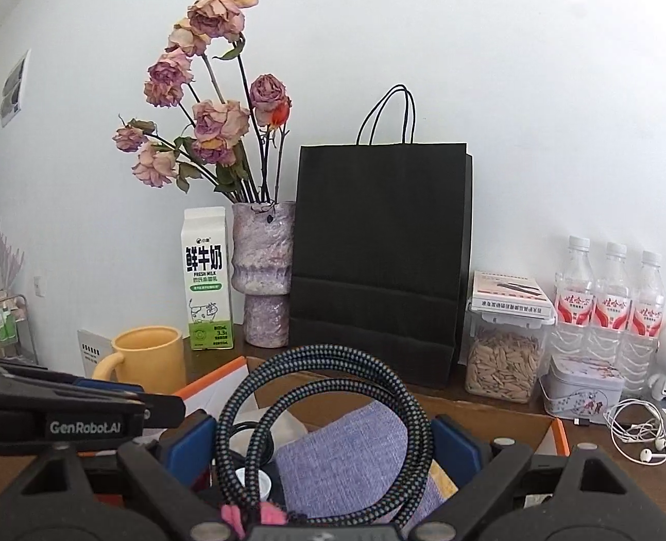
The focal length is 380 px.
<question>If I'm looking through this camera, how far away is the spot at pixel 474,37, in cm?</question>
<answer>51.5 cm.</answer>
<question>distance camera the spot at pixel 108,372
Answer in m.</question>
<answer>0.373 m.</answer>
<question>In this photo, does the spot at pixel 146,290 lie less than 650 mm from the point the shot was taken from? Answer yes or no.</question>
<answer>No.</answer>
